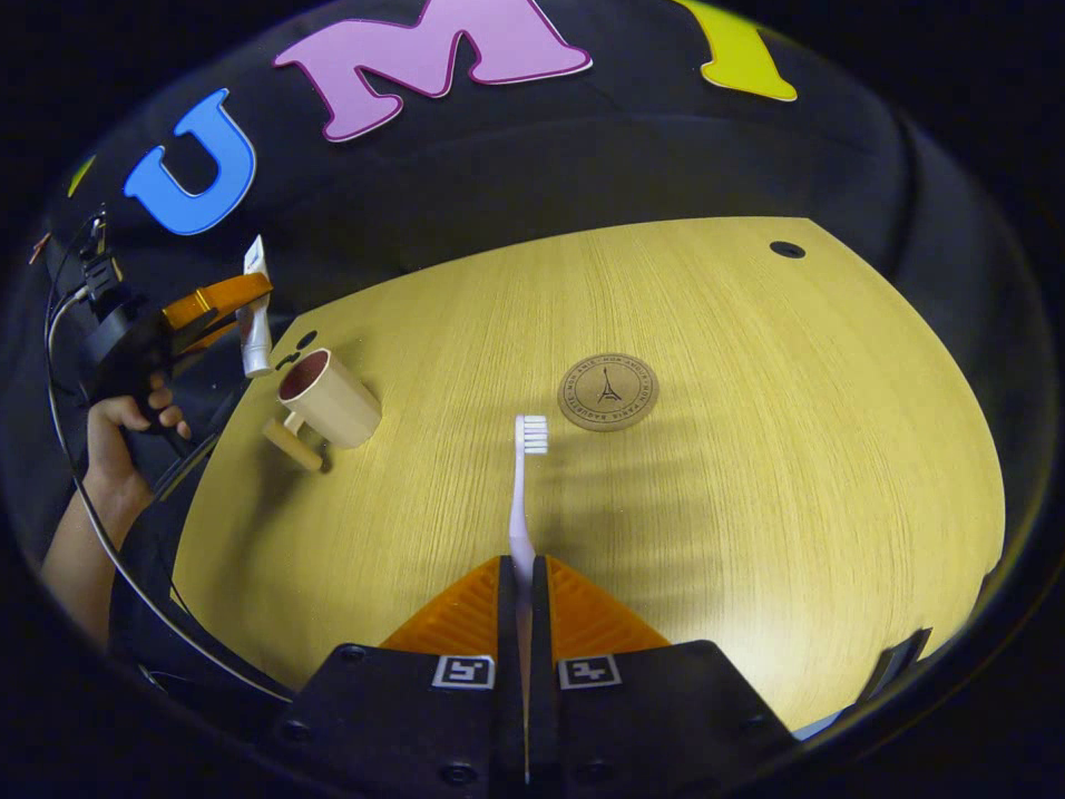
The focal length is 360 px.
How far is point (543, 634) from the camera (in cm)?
8.0
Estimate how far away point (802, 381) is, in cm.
25.0
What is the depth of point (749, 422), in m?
0.251
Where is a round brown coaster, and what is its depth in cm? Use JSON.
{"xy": [608, 390], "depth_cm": 32.4}
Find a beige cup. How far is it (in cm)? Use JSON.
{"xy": [325, 396], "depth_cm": 32.7}
